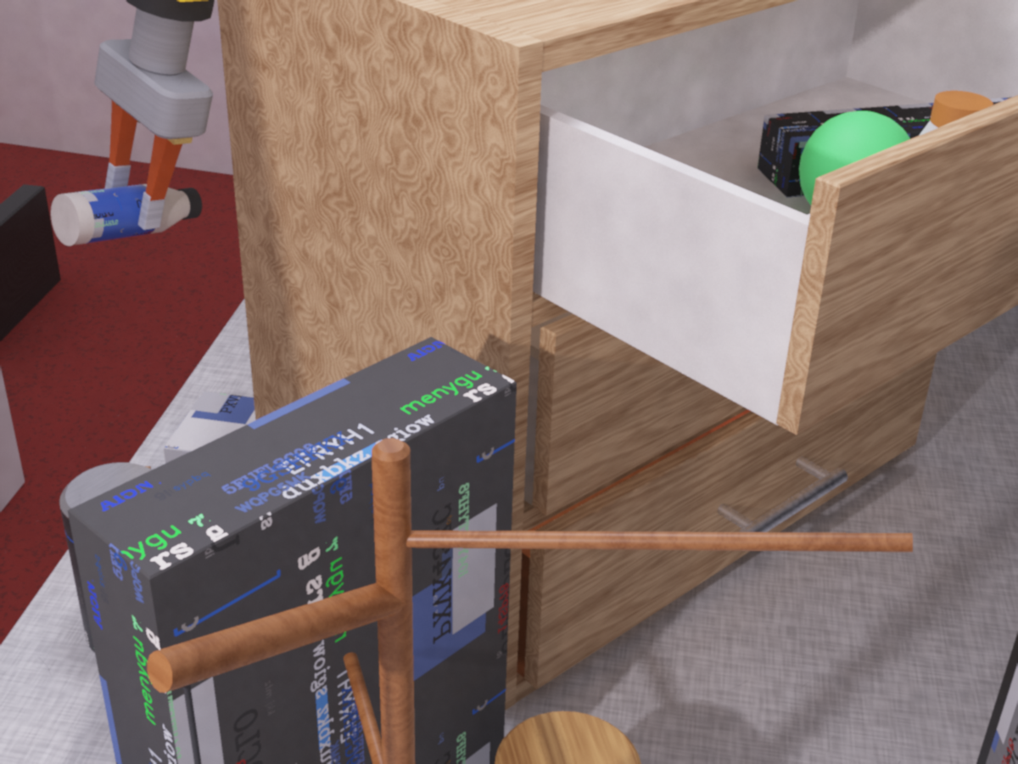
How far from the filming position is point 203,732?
553 mm

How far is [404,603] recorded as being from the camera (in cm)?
44.9

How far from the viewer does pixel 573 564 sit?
80.9 centimetres

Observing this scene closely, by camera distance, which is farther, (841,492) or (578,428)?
(841,492)

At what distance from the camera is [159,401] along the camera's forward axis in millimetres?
2731

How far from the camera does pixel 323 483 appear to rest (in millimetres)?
548

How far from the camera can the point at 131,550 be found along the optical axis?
508 millimetres

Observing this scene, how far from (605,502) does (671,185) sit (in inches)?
10.43

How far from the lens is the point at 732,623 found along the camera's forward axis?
0.924 metres

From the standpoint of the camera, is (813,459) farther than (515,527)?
Yes

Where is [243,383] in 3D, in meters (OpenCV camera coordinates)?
(-0.236, 0.001, 1.170)

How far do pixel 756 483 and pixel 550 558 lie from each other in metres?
0.206

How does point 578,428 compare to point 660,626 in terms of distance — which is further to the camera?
point 660,626

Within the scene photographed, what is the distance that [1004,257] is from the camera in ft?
2.189

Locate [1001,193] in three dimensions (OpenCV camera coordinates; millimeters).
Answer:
(237, -91, 634)

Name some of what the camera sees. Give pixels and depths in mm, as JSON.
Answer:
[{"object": "bottle", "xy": [116, 213], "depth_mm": 1201}]

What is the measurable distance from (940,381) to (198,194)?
0.724 meters

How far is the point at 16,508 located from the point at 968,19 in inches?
78.71
